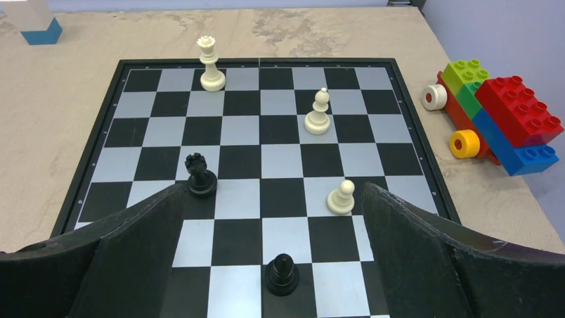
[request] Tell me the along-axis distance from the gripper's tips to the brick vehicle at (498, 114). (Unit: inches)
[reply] 4.8
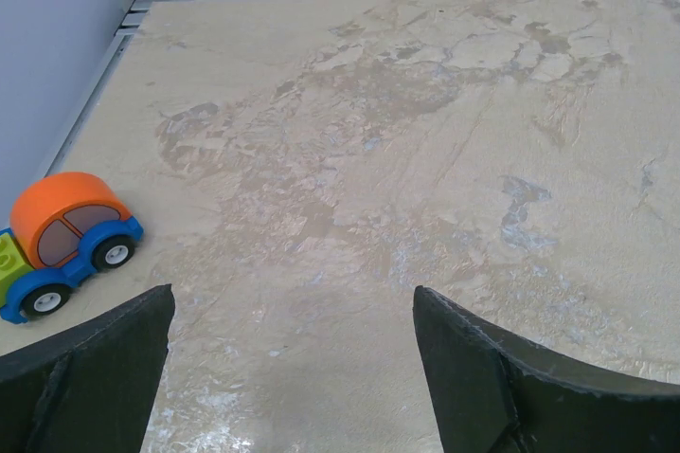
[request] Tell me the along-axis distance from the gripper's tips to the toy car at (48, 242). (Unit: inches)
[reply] 2.9
